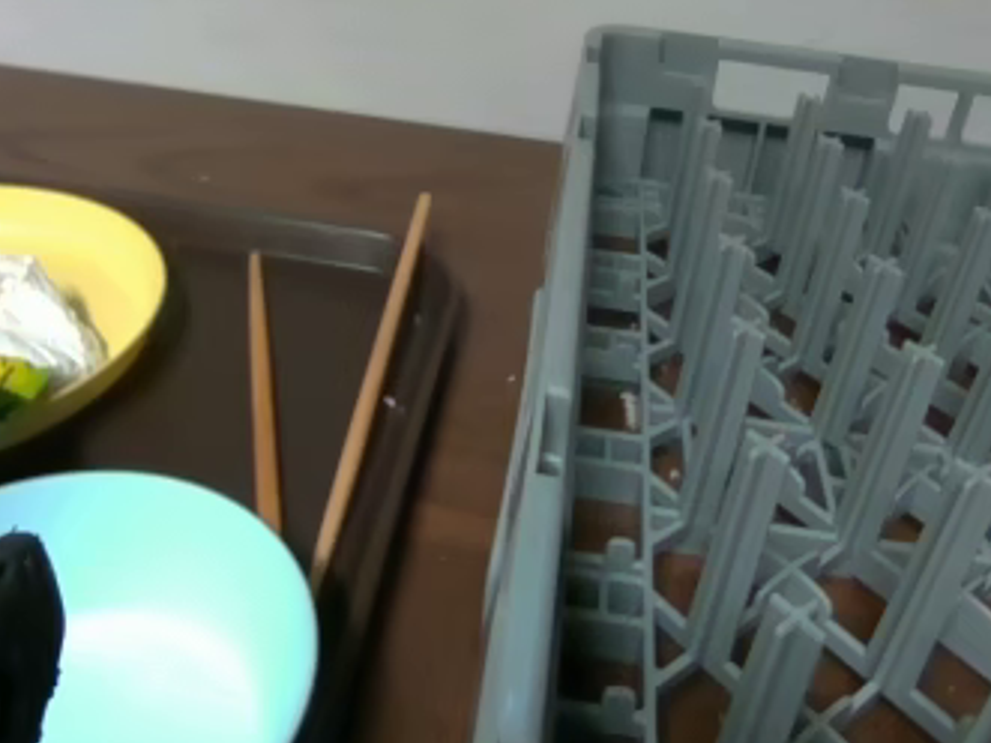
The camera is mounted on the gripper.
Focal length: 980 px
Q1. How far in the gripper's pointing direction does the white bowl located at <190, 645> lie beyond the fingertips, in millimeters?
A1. Approx. 124 mm.

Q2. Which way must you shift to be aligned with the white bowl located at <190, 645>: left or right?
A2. Left.

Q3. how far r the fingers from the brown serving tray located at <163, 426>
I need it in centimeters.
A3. Approx. 28.7 cm.

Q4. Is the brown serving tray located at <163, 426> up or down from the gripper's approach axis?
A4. Down.

